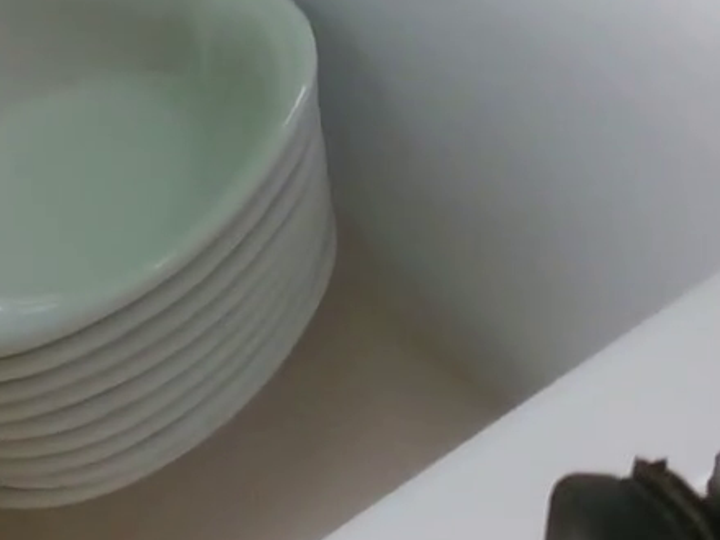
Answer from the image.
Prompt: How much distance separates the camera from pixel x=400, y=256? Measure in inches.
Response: 15.4 inches, roughly.

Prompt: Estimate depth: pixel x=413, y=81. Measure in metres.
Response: Maybe 0.343 metres.

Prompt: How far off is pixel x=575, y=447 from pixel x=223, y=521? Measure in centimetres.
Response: ~19.2 centimetres

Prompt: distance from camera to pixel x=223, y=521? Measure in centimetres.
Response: Its depth is about 37.4 centimetres.

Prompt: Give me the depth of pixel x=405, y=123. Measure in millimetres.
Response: Roughly 355 millimetres from the viewpoint.

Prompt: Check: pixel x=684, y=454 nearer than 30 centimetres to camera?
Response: yes

